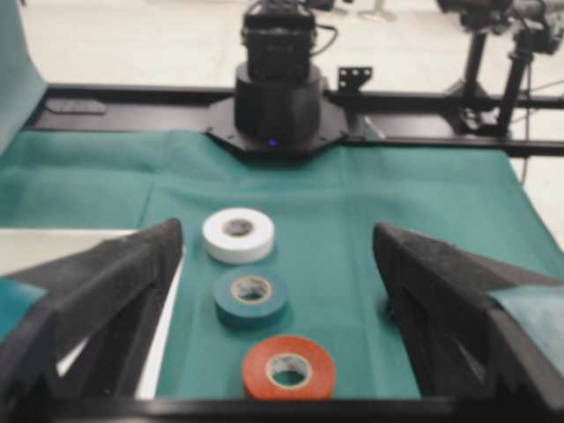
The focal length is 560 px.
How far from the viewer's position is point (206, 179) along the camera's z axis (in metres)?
0.73

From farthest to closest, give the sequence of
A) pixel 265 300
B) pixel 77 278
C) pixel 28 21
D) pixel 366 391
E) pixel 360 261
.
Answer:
pixel 28 21, pixel 360 261, pixel 265 300, pixel 366 391, pixel 77 278

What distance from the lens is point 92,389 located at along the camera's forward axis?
0.12 m

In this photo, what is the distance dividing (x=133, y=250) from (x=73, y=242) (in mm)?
488

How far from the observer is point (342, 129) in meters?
0.83

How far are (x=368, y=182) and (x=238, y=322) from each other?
0.31 metres

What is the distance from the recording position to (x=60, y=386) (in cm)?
9.1

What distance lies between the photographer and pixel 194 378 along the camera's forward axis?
0.46 metres

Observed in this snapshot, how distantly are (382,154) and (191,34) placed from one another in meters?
3.03

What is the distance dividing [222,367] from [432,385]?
37.2 centimetres

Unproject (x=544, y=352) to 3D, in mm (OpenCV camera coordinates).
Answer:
(42, 23, 87)

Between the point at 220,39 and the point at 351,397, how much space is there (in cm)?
332.2

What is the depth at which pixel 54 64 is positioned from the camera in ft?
10.05

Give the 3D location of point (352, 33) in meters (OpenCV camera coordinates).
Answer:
(0.581, -1.298, 4.176)

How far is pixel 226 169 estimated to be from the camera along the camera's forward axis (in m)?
0.75

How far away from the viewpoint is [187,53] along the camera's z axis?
329.0cm

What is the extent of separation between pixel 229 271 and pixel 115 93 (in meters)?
0.52

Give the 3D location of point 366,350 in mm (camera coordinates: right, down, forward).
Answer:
(81, 127, 497)

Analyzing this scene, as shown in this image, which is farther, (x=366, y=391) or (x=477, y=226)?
(x=477, y=226)

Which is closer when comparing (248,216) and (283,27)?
(248,216)

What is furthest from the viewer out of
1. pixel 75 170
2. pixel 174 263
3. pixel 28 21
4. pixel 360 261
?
pixel 28 21

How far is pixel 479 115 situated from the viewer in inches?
36.93

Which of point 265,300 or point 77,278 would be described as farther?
point 265,300
